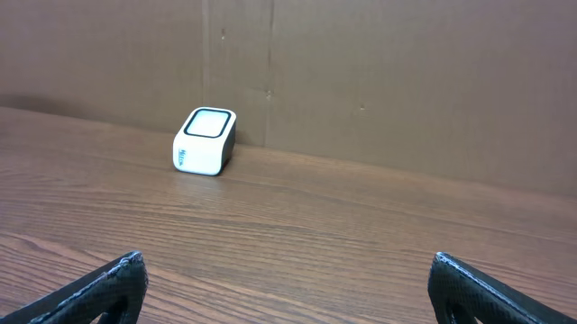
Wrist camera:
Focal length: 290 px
Which way is the scanner at x=206, y=142 from the fingertips, left or right, and how far? Tell me briefly.
Answer: It comes to 0.140 m to the left.
Guess how far the scanner at x=206, y=142 is from the lens. Tell me briefly.
Answer: 0.504 m or so.
